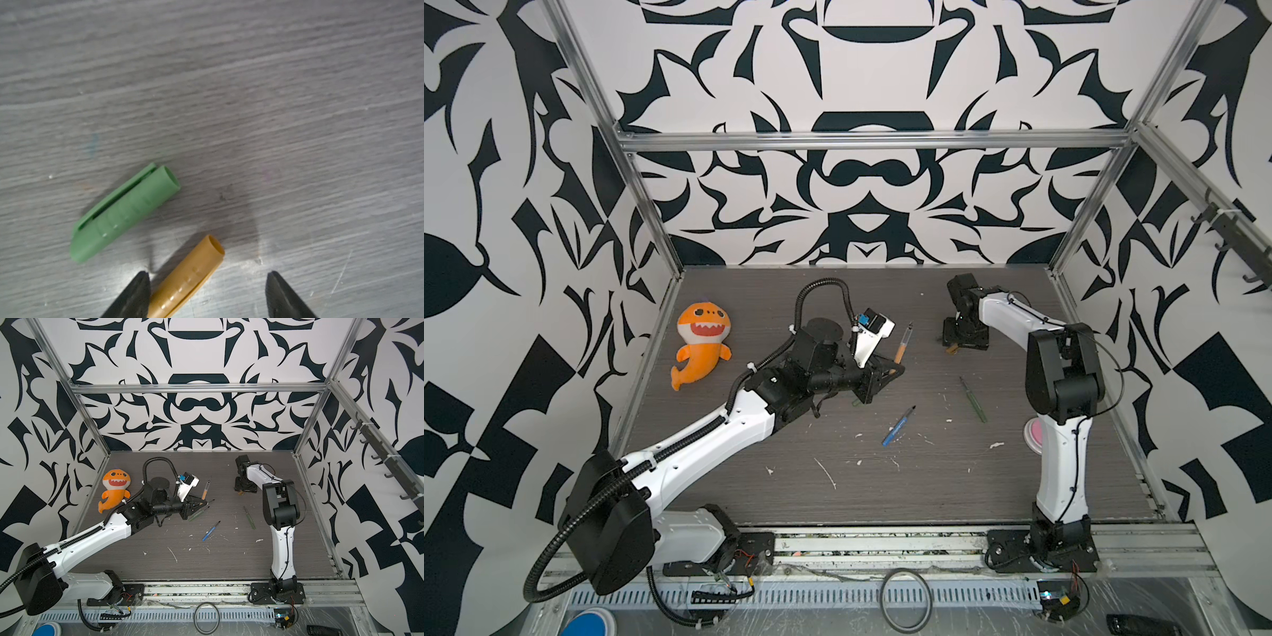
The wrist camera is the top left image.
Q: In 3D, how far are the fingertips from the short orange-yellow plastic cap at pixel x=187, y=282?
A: 1.0 cm
